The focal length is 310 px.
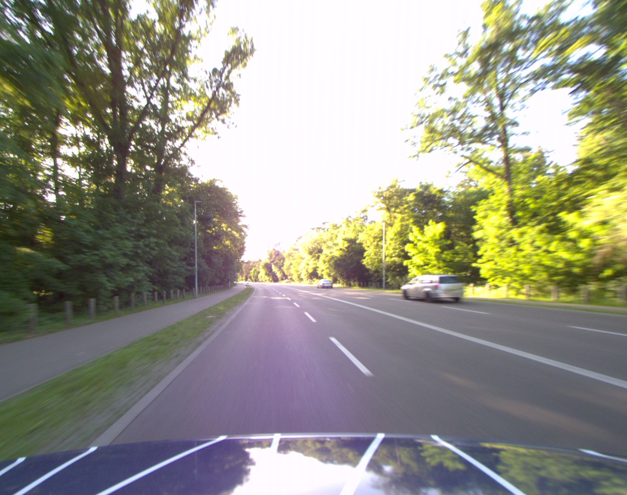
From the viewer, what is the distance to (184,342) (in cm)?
777

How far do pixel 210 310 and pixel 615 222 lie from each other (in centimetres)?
2052

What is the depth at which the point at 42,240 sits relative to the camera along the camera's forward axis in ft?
36.1

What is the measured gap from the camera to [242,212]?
163ft

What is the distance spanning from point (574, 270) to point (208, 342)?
20857 millimetres

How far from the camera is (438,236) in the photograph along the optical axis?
31.8m

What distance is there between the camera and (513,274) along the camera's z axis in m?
21.6

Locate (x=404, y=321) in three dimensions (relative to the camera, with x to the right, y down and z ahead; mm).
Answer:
(3119, 2634, 10988)

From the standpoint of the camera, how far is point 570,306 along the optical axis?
51.7 feet

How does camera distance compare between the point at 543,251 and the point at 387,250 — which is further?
the point at 387,250

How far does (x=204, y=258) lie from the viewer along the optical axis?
117ft

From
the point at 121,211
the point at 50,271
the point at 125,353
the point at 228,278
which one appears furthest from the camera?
the point at 228,278

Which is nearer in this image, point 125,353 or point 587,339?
point 125,353

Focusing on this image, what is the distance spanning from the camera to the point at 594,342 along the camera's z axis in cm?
740

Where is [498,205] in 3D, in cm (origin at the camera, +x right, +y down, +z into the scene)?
(1398, -307, 2608)

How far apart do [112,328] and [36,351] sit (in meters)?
3.52

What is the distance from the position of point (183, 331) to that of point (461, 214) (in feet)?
121

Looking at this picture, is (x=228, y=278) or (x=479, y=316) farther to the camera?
(x=228, y=278)

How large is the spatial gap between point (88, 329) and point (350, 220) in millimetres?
60467

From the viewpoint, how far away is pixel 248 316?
13496 millimetres

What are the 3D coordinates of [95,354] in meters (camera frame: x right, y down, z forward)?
(-5.13, 2.49, 6.39)

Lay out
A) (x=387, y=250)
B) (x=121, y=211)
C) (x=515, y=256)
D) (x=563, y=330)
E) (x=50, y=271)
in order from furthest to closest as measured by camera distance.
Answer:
(x=387, y=250) → (x=515, y=256) → (x=121, y=211) → (x=50, y=271) → (x=563, y=330)

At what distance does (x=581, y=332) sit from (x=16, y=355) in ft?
45.8
